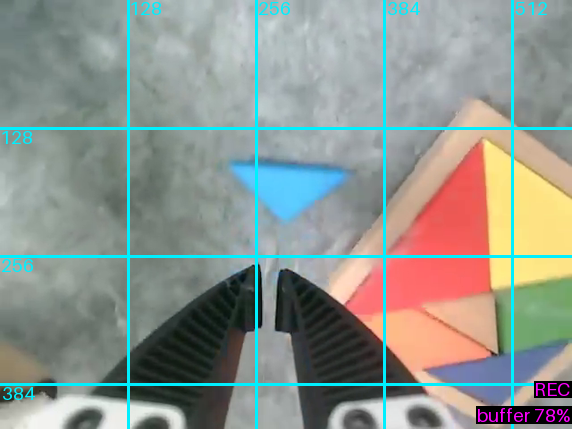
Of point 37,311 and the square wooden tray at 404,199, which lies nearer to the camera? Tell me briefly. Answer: Looks like the square wooden tray at 404,199.
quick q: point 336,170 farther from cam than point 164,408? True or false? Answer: True.
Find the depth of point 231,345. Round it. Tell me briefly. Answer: Around 10 cm.
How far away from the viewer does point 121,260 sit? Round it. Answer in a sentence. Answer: I'd say 19 cm.
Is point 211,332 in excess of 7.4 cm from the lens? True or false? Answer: True.
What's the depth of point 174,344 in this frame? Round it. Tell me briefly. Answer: 9 cm.
